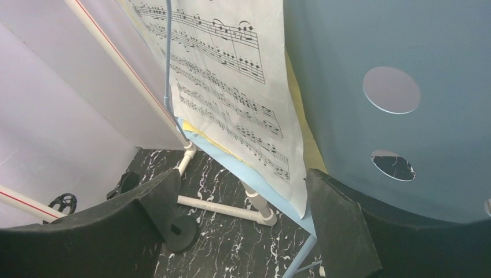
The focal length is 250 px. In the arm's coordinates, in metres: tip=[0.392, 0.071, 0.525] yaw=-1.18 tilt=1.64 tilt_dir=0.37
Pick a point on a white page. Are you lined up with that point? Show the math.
White page: pixel (230, 92)
Where the gripper would land if lowered straight down: below the picture
Gap right in the picture ≈ 0.000 m
Gap up in the picture ≈ 0.054 m
Picture right, in the arm's axes = (cos(yaw), sin(yaw)) = (cos(-1.18), sin(-1.18)) = (0.381, -0.925)
Picture up, in the arm's axes = (-sin(yaw), cos(yaw)) = (0.925, 0.381)
Move = gap right * picture right + gap up * picture up = 0.000 * (0.381, -0.925) + 0.054 * (0.925, 0.381) = (0.050, 0.021) m
Goal = tip + move = (0.392, 0.071) + (0.050, 0.021) = (0.442, 0.092) m
Distance to move = sqrt(0.050^2 + 0.021^2) = 0.054 m
Lined up (within 0.02 m)? 0.054 >= 0.02, so no
